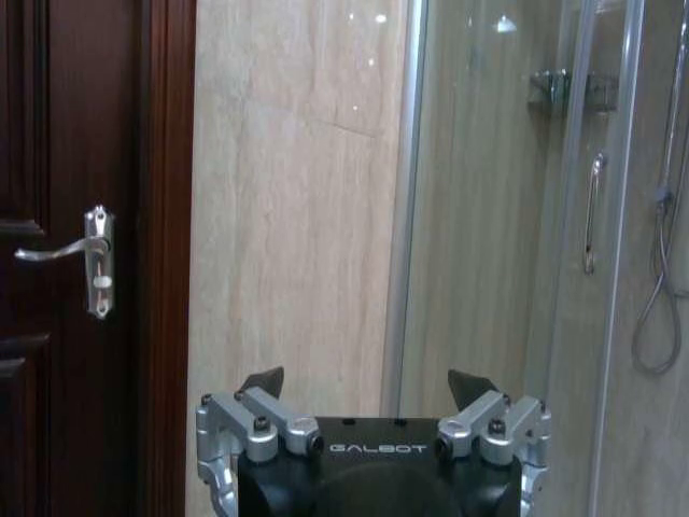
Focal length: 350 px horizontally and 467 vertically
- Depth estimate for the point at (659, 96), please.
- approx. 1107mm
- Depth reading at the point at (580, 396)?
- approx. 581mm
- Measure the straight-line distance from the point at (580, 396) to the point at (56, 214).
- approx. 855mm
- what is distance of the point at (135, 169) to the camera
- approx. 566mm
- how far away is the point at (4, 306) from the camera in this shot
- approx. 498mm
